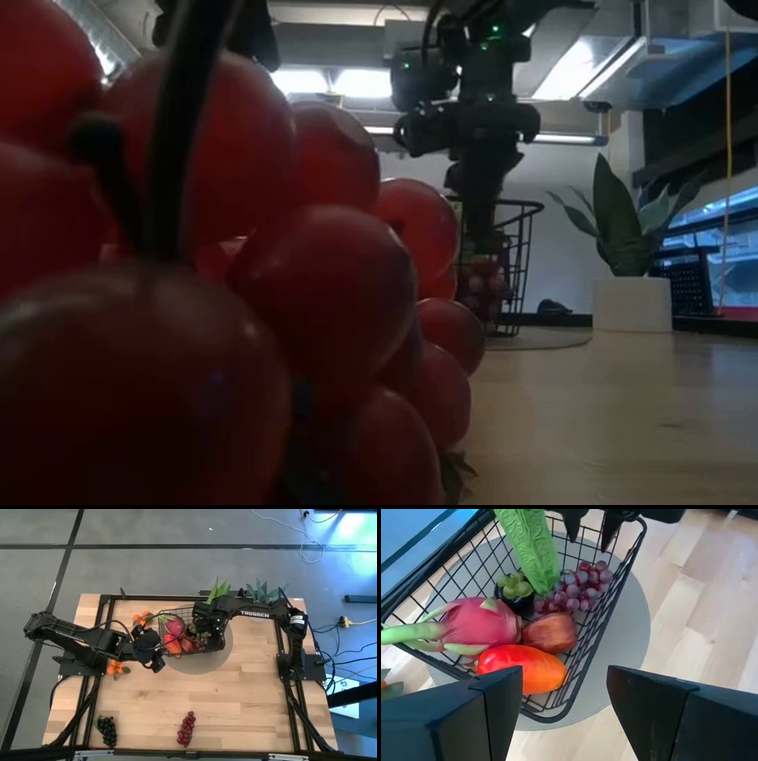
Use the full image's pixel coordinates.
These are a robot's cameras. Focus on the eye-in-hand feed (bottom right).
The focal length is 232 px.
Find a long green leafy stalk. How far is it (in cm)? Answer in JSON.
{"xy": [531, 545], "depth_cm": 30.3}
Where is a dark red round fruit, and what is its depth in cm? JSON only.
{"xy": [549, 632], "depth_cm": 28.7}
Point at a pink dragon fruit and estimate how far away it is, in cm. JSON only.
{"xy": [473, 623], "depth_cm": 24.9}
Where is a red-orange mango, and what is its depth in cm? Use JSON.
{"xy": [540, 670], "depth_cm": 25.1}
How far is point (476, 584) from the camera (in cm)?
41.2
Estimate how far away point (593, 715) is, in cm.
30.4
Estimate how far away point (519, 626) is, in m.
0.30
